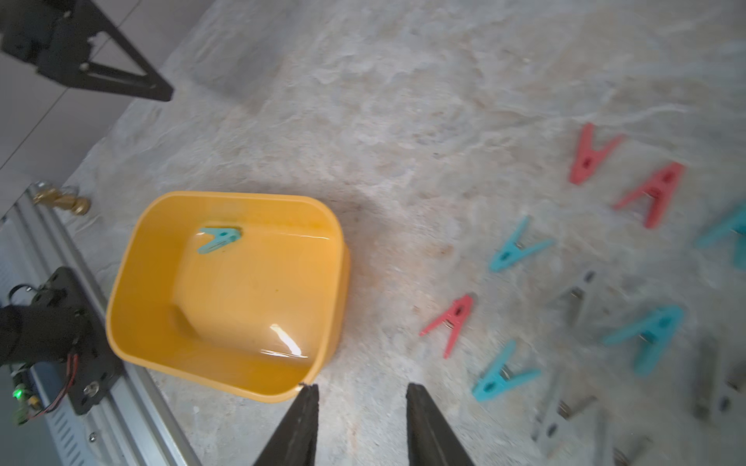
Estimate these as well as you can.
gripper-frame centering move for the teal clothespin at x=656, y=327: 9 in to the right; 2 in down
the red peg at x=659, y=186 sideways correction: 10 in to the right
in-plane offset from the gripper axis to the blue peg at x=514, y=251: 5 in to the right; 1 in down
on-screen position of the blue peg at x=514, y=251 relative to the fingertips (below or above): above
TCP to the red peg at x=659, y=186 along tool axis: 6 in
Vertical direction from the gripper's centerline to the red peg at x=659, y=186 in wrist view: up
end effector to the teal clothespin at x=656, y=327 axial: 3 in
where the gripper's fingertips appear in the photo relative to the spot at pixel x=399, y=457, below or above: above
